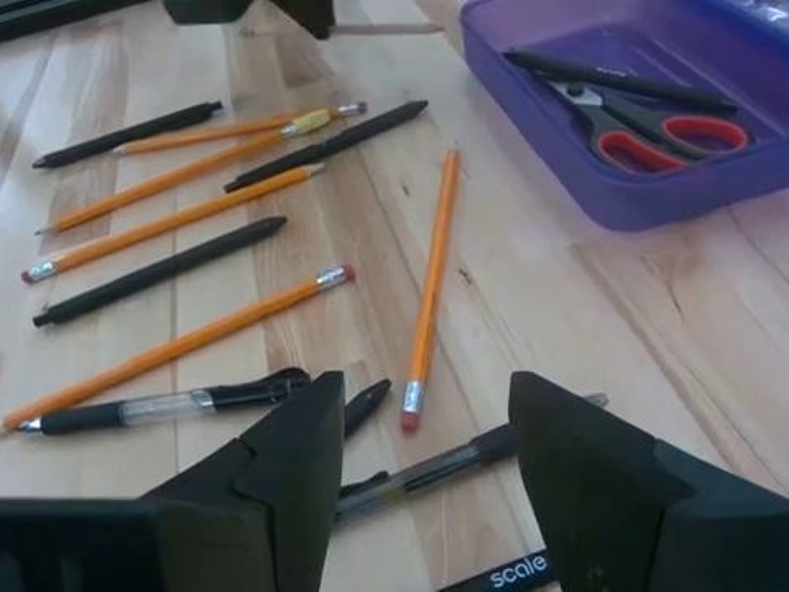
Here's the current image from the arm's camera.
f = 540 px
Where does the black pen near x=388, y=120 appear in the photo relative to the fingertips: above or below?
In the photo, the black pen near x=388, y=120 is above the fingertips.
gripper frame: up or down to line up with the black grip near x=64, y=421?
It's down in the gripper's frame.
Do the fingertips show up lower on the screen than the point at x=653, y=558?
No.
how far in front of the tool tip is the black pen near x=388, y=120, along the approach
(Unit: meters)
Still 0.270 meters.
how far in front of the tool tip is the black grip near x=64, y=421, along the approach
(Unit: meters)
Still 0.103 meters.
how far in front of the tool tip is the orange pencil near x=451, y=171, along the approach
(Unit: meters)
Still 0.217 meters.
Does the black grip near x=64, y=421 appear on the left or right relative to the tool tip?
From what I can see, left.
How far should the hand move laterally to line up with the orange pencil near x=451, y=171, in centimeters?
Approximately 3.0 centimeters right.
